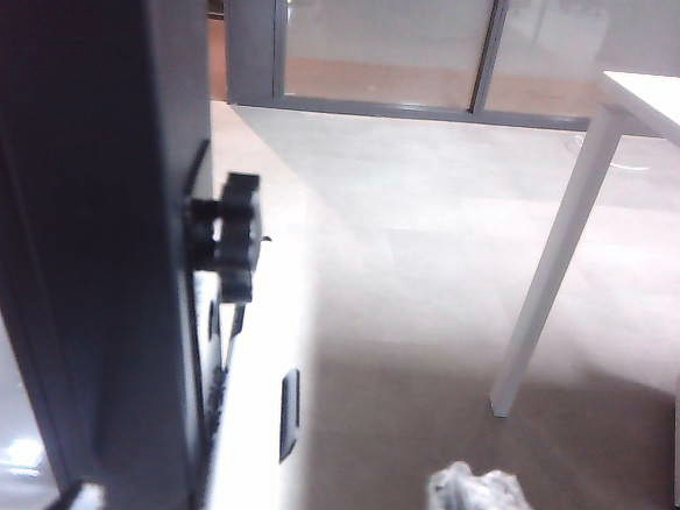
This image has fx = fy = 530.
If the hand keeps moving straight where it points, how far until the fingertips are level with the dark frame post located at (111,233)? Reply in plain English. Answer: Looking down the gripper's axis, the fingertips are behind the dark frame post located at (111,233) by 0.006 meters.
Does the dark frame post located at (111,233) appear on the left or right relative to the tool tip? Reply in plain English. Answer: In this image, the dark frame post located at (111,233) sits on the gripper's left.
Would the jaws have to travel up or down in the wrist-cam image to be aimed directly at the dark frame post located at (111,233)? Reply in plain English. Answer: To aim directly at the dark frame post located at (111,233), the end effector must shift, in its own camera frame, up.
